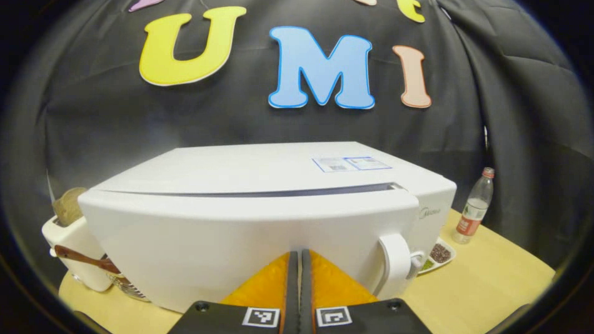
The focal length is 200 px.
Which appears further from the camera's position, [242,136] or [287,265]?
[242,136]

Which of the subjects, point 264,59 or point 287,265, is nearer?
point 287,265

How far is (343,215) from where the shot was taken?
13.7 centimetres

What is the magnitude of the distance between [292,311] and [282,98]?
0.591m

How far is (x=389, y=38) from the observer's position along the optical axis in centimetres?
58.9

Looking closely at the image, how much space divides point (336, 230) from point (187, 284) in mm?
166

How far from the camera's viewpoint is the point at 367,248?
0.149 metres

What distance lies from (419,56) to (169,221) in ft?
3.353

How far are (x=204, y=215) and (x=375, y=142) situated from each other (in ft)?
2.160

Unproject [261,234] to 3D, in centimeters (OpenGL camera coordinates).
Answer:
(-2.6, -5.5, -13.5)

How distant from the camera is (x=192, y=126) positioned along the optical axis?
1.720ft

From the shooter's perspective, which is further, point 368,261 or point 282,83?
point 282,83

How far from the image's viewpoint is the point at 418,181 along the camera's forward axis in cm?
18.5

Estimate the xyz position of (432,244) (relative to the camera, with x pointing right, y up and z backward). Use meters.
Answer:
(0.179, -0.117, -0.201)

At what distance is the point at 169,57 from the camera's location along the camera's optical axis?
1.401 ft

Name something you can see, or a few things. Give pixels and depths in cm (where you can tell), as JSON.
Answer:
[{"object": "sticker", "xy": [350, 163], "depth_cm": 25.5}, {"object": "white vertical handle", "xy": [399, 257], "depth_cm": 12.6}, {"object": "white toaster", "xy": [71, 241]}]

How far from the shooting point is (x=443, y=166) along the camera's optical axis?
29.53 inches

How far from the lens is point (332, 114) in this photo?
62.2 centimetres
